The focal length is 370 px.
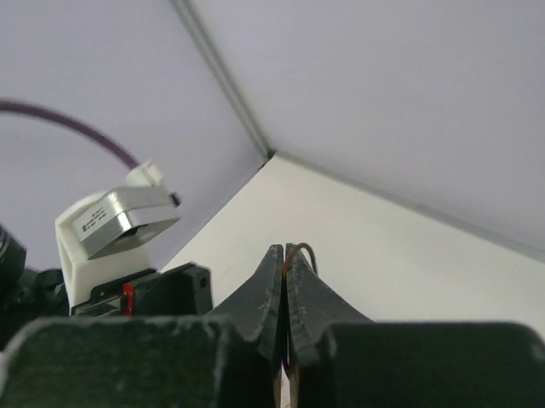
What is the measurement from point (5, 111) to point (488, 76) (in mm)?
650

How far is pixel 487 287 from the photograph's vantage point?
0.49m

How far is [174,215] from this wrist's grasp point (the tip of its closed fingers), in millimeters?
97

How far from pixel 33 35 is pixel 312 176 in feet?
1.72

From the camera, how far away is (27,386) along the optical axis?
0.03m

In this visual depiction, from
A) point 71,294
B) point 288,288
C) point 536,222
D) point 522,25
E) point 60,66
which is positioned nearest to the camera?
point 288,288

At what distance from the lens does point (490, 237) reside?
1.755 ft

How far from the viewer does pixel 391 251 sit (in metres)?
0.58

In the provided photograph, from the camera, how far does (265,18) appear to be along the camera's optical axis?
1.788 ft

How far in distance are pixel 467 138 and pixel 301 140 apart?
1.213 ft

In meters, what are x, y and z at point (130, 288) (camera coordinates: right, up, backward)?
(-0.084, -0.050, -0.220)

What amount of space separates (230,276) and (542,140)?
52.1 cm

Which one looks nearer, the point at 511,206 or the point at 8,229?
the point at 511,206

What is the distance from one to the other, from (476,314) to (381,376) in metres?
0.53

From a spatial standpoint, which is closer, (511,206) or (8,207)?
(511,206)

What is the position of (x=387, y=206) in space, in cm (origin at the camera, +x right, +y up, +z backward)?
(20.5, -0.5, -64.4)

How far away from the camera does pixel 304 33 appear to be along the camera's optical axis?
512 millimetres

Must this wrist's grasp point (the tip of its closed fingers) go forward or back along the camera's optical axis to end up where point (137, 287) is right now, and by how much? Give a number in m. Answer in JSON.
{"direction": "forward", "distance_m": 0.071}

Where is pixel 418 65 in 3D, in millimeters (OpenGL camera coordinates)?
(169, 160, -417)

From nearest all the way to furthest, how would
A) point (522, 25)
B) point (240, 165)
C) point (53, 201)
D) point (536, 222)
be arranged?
point (522, 25) < point (536, 222) < point (53, 201) < point (240, 165)

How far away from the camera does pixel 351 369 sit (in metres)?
0.03

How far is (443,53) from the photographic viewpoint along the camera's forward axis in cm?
38.3

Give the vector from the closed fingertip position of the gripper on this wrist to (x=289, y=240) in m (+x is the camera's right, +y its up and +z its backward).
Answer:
(0.028, -0.050, -0.537)

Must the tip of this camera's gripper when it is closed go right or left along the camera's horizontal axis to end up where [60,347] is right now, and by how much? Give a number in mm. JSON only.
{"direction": "left", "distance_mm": 24}

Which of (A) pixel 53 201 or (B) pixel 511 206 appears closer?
(B) pixel 511 206

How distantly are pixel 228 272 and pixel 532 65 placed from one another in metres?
0.55

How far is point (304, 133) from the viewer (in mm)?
731
